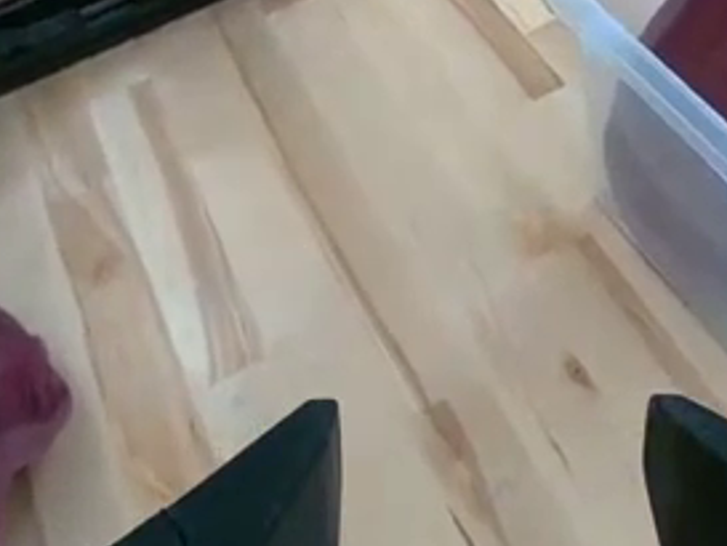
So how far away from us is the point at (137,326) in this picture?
Somewhere near 47.3 centimetres.
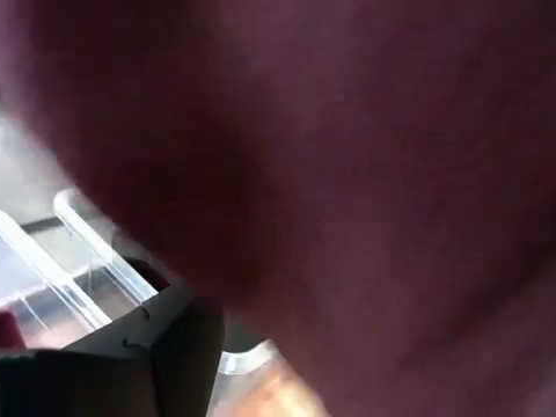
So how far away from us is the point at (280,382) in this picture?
Somewhere near 45.1 centimetres.
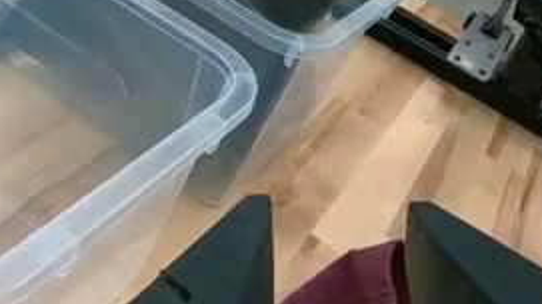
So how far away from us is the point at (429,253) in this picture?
Somewhere near 9.4 centimetres.
